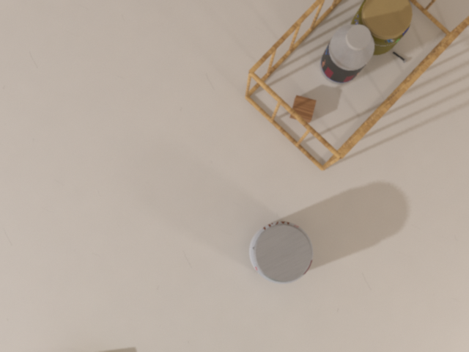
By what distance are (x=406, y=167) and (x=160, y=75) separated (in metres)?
0.378

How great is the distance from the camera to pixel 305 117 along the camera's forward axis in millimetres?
1135

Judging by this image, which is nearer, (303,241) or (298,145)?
(303,241)

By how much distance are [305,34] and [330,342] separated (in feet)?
1.455

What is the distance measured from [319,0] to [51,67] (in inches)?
16.20

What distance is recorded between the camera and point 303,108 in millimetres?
1136

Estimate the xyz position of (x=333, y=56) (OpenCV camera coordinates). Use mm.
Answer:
(129, -156, 1055)

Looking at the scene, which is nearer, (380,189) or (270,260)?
(270,260)

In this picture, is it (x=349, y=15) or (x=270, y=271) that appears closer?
(x=270, y=271)

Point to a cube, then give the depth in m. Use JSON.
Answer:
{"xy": [304, 108], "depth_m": 1.136}

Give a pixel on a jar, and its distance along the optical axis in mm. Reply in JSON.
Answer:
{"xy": [385, 21], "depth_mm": 1071}

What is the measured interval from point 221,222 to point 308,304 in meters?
0.169

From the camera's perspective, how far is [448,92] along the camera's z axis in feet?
3.840

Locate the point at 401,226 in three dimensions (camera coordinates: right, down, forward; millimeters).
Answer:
(240, 73, 1155)

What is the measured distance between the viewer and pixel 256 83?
1.162 m

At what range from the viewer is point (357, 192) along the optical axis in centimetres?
115.8

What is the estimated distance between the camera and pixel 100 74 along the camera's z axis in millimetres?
1166

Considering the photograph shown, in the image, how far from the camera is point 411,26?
1177 mm

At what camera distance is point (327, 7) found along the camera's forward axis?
3.863ft
